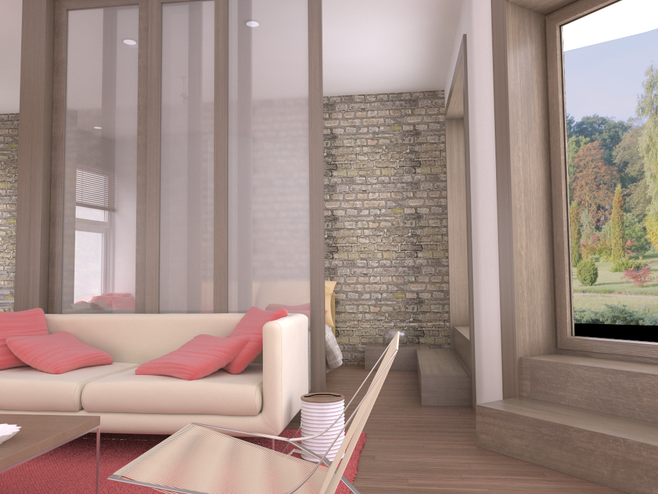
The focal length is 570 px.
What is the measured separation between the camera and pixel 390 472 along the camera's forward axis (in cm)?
286

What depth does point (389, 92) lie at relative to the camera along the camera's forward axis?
686cm

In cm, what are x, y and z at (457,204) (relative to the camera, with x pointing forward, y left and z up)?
(625, -141, 47)

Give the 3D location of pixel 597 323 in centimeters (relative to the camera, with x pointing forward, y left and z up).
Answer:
(350, -165, -47)

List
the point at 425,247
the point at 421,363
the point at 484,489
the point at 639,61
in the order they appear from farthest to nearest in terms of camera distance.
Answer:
the point at 425,247 > the point at 421,363 > the point at 639,61 > the point at 484,489

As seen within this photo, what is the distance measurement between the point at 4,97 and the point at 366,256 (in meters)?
4.78

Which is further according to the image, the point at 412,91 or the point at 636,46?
the point at 412,91

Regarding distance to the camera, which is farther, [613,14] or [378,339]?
[378,339]

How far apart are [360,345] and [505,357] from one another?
3.25 m

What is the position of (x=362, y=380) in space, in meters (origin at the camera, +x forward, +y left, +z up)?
(5.60, -0.33, -1.31)

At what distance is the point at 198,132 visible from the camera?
4230 mm

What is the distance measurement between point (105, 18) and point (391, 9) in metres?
2.31

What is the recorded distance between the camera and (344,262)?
682 cm

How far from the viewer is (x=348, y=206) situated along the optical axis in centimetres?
686

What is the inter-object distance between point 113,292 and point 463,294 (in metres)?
3.63

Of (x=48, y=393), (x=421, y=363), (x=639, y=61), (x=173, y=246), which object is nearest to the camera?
(x=48, y=393)

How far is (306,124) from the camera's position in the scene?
13.4ft

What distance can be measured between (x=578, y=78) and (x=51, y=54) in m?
3.87

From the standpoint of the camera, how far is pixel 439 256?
6.68 m

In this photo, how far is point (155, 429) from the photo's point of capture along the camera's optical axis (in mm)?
2995

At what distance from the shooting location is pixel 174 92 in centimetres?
428

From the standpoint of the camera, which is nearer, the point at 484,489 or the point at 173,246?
the point at 484,489

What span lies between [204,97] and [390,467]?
2884 mm
